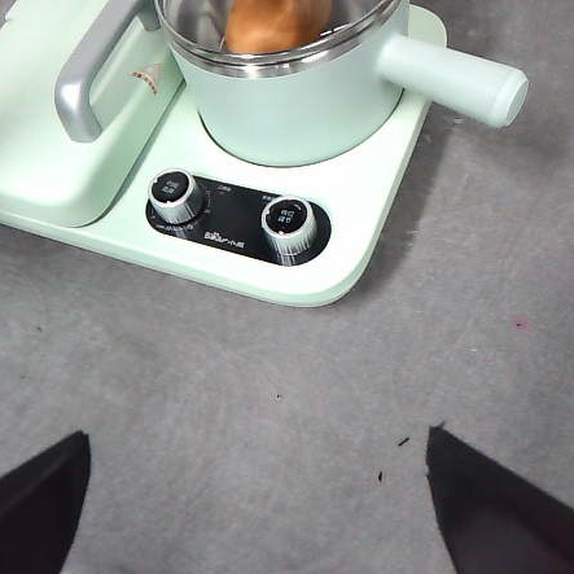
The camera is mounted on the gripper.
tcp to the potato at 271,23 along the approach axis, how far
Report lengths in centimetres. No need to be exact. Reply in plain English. Looks like 29 centimeters.
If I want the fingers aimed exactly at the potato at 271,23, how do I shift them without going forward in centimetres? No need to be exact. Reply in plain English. Adjust 1 centimeter to the right and 10 centimeters up.
